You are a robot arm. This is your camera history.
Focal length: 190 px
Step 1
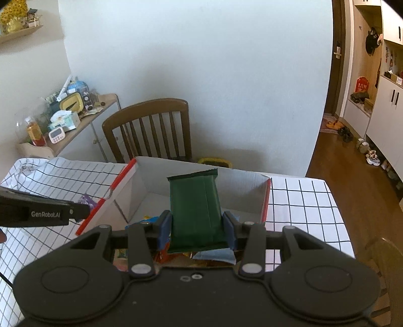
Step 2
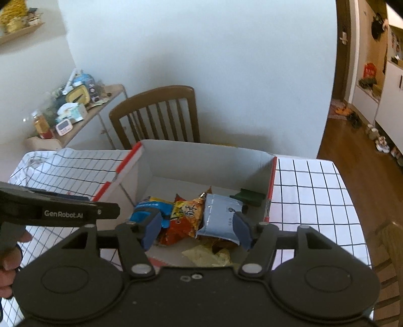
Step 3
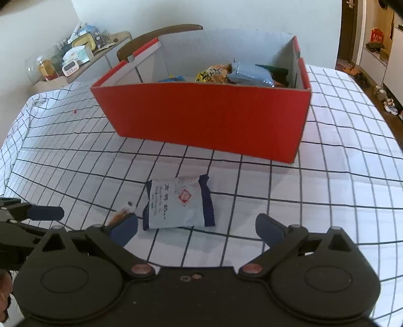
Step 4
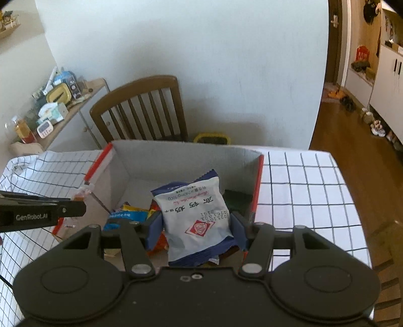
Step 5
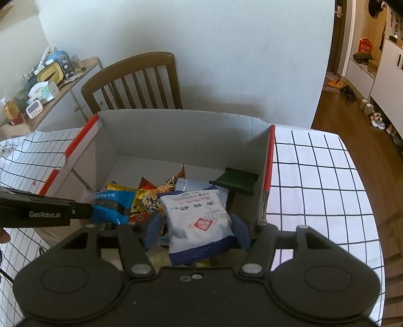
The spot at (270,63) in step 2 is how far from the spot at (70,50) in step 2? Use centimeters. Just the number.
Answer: 129.2
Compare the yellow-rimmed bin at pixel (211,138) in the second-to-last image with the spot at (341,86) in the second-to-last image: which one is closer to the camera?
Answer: yellow-rimmed bin at pixel (211,138) in the second-to-last image
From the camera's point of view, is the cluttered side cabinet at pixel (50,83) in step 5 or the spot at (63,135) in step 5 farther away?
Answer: cluttered side cabinet at pixel (50,83) in step 5
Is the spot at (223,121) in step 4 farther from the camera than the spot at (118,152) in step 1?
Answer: Yes
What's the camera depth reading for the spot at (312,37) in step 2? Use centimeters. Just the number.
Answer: 64.3
